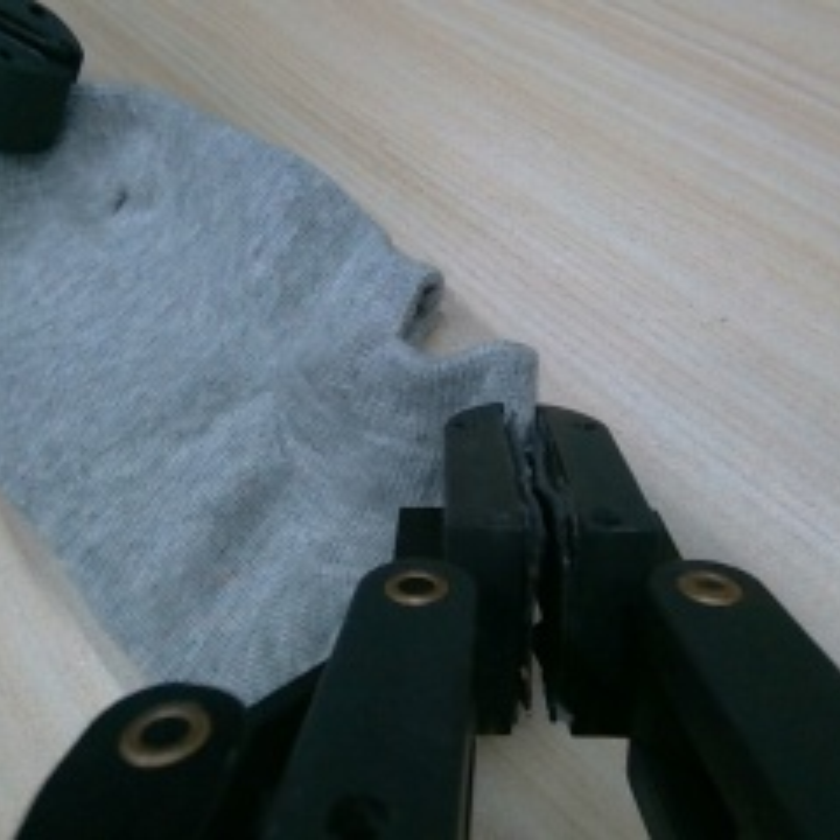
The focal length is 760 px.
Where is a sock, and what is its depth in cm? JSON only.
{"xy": [173, 309], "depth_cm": 15.4}
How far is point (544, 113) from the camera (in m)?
0.17
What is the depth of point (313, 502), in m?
0.12
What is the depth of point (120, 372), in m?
0.15
